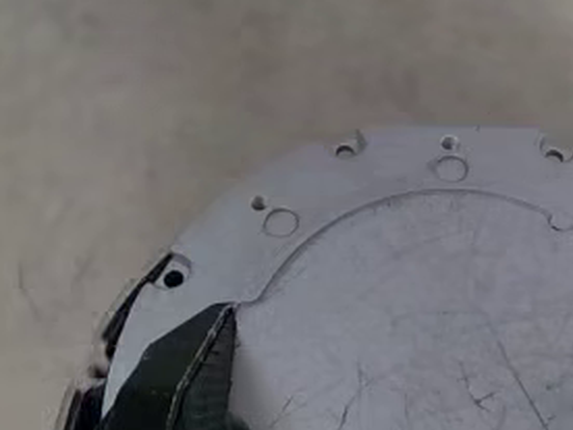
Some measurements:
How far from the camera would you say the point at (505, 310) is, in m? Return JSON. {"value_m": 0.103}
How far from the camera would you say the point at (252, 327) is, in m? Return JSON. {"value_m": 0.107}
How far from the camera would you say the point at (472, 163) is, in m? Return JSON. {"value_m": 0.119}
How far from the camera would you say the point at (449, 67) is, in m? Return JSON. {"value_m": 0.196}
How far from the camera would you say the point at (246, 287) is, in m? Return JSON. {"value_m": 0.111}
